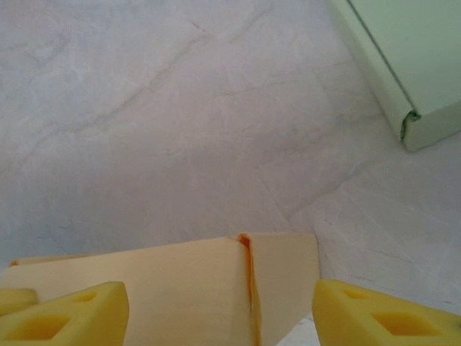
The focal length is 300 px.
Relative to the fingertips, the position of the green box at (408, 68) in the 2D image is higher.
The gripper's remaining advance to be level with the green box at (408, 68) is 8 centimetres.
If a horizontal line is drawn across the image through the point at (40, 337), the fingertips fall above it.
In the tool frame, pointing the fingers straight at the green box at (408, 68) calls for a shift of 9 centimetres right and 6 centimetres up.
